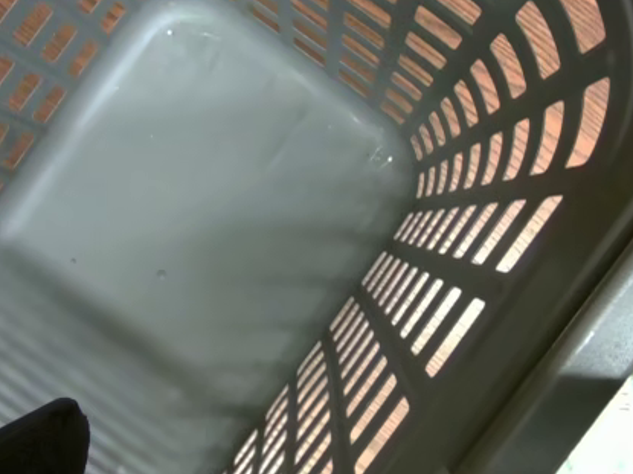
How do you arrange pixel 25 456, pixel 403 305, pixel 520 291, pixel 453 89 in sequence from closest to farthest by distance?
1. pixel 25 456
2. pixel 520 291
3. pixel 403 305
4. pixel 453 89

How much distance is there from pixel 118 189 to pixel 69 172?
0.036 metres

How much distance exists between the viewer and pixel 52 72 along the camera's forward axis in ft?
1.063

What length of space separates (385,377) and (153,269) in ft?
0.741

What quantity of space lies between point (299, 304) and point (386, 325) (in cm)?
13.8

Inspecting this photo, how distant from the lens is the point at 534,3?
15.2cm

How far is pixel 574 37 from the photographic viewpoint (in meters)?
0.138

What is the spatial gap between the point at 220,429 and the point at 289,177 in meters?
0.183

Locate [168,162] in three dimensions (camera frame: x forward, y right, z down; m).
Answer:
(0.354, -0.102, -0.051)

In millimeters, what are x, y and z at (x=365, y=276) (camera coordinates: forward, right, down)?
(337, 34, 27)

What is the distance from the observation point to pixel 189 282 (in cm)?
35.2

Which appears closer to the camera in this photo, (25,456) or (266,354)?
(25,456)

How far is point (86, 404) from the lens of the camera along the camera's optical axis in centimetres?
35.5

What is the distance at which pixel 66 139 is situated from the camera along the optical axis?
1.165 feet

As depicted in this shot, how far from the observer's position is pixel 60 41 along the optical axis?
32.7cm

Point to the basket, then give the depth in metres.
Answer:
(626,282), 0.093 metres

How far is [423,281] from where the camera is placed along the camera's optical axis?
0.206 metres

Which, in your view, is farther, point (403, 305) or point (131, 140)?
point (131, 140)
